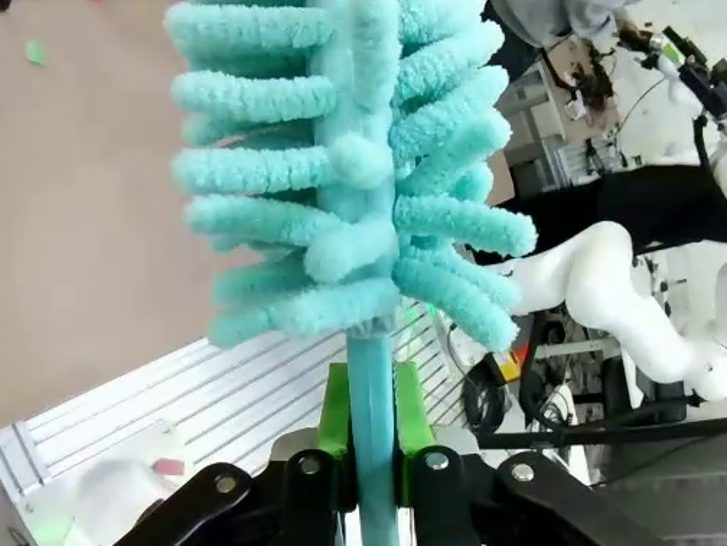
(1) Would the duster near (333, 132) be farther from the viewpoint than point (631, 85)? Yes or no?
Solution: No
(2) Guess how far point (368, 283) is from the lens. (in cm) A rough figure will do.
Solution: Approximately 10 cm
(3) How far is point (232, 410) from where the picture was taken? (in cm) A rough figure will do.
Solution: Approximately 71 cm
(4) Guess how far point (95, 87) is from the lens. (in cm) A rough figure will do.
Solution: Approximately 48 cm
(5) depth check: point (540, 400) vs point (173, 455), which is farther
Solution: Point (540, 400)
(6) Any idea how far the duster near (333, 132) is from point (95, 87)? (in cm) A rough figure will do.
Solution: Approximately 51 cm
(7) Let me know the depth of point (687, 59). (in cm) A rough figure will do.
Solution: Approximately 70 cm
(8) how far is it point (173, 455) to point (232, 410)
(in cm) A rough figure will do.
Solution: Approximately 12 cm
